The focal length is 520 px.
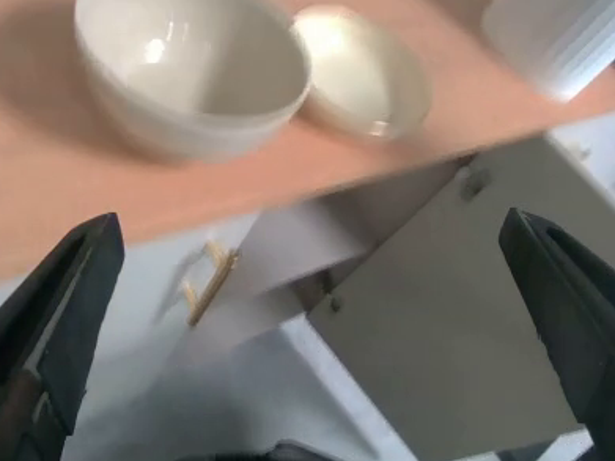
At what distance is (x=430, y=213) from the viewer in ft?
2.46

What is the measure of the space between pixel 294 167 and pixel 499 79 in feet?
1.15

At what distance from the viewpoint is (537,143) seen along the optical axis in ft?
2.02

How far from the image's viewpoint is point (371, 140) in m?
0.41

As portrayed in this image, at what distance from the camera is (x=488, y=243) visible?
0.69m

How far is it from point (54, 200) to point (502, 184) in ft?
1.80

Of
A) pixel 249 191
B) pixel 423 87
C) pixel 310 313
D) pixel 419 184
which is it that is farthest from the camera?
pixel 310 313

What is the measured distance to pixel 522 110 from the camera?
1.928 feet

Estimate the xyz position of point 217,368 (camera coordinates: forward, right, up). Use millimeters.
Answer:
(995, -180, -276)

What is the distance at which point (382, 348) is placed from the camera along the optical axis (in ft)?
3.00

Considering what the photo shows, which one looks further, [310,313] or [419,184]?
[310,313]

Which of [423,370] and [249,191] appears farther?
[423,370]

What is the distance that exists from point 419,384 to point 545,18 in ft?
1.95

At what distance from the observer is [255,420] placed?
3.264 feet

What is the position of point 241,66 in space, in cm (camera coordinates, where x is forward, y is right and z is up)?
(37.0, -4.8, 11.8)

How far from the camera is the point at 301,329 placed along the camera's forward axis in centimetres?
111.4

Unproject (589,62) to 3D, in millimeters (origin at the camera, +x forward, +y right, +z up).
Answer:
(591, 314, 188)

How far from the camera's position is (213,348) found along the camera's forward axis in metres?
0.92

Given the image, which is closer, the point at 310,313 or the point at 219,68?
the point at 219,68

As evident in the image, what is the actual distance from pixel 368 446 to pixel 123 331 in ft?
2.50

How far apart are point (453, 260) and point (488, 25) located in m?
0.31

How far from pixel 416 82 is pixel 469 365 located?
0.49 meters

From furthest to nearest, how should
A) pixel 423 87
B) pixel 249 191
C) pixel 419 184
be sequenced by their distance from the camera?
pixel 419 184 → pixel 423 87 → pixel 249 191
